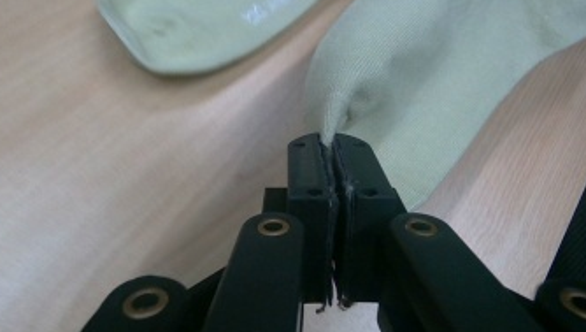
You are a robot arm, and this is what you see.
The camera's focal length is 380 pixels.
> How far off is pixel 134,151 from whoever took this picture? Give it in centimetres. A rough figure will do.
16 centimetres.
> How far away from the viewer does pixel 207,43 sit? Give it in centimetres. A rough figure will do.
18 centimetres.
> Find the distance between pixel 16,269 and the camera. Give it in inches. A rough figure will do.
5 inches.
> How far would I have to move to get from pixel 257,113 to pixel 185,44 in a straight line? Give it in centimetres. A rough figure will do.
5 centimetres.
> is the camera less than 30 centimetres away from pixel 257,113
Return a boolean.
True
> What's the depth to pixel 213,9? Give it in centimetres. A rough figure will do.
19 centimetres.
